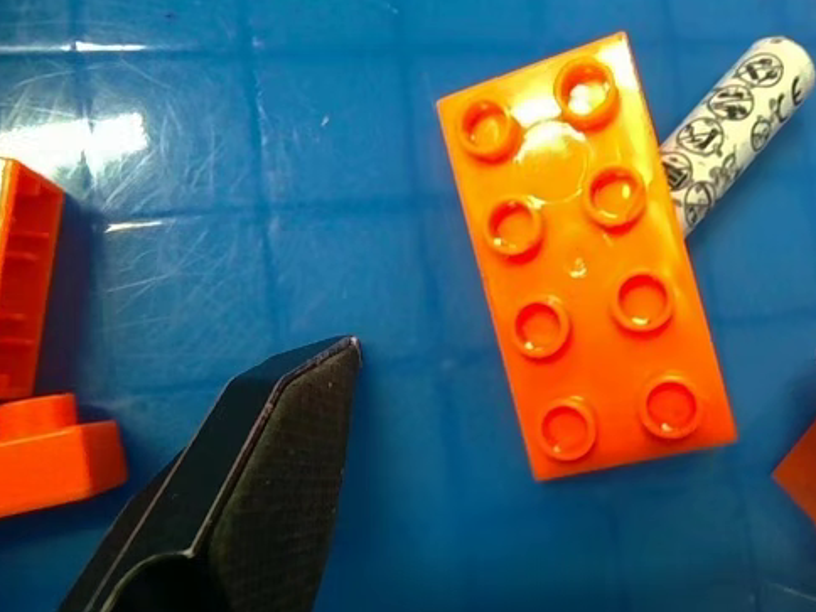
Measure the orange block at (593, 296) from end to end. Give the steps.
True size ≈ 6.1 cm
Edge pixels: (532, 64), (637, 460)
Apparent size = sqrt((637 - 532)^2 + (460 - 64)^2) = 410 px
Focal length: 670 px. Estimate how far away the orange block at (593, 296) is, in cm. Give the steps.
Distance from the camera = focal length * true size / apparent size = 670 * 6.1 / 410 = 10.0 cm
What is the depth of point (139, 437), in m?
0.099
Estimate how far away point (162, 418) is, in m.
0.101
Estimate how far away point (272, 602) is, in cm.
6.8
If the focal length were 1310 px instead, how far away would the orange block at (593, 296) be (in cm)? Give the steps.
Distance from the camera = focal length * true size / apparent size = 1310 * 6.1 / 410 = 19.5 cm
